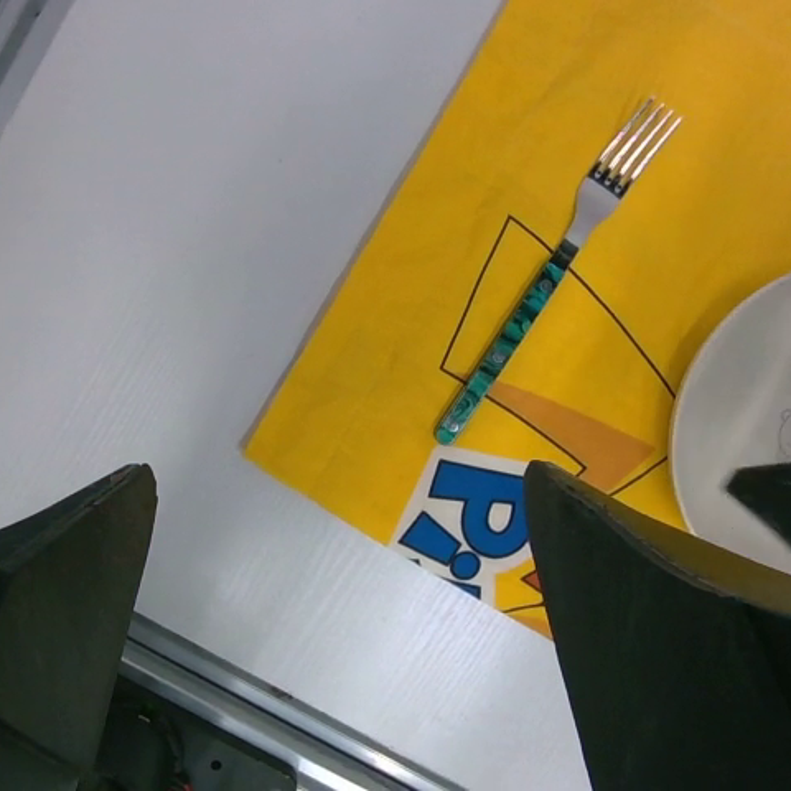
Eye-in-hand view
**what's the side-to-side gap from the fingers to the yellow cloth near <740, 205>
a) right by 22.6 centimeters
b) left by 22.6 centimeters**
a

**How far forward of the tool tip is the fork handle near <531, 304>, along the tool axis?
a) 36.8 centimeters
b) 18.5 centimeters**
b

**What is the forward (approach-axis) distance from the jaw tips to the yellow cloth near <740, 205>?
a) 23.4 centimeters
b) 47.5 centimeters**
a

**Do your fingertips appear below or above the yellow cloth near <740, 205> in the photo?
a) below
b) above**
a

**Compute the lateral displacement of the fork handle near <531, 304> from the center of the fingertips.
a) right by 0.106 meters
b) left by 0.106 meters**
a

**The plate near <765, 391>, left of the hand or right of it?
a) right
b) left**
a

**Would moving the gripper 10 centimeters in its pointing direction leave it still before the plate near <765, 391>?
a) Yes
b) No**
a

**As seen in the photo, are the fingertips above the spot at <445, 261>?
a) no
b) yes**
a

